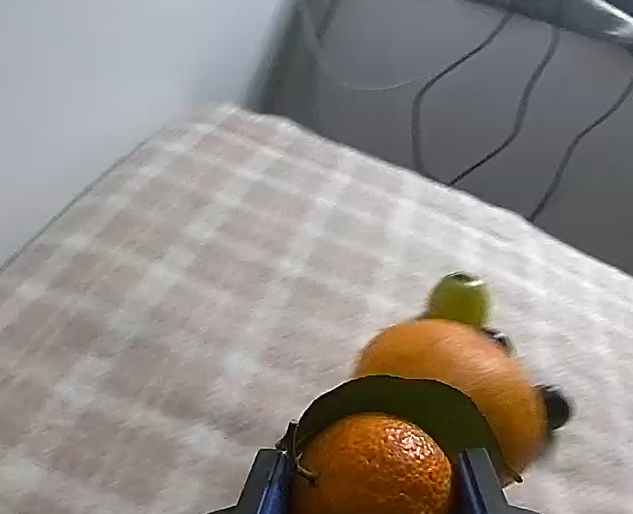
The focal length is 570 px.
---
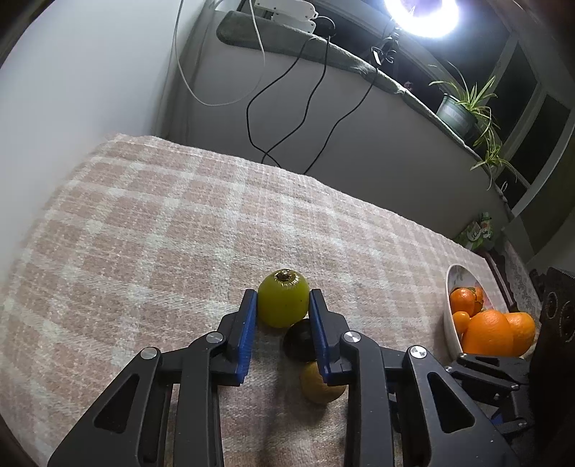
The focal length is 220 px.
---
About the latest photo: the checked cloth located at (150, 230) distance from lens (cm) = 13
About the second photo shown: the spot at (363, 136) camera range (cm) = 48
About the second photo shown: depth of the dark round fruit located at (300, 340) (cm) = 11
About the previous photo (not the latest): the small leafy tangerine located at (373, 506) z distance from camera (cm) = 10
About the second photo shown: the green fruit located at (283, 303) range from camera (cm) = 11
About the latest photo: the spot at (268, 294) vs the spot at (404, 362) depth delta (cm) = 5
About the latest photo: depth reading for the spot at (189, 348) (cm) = 7
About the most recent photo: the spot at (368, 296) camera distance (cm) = 17
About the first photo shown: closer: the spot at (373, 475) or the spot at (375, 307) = spot at (373, 475)
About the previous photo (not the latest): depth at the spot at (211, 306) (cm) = 25
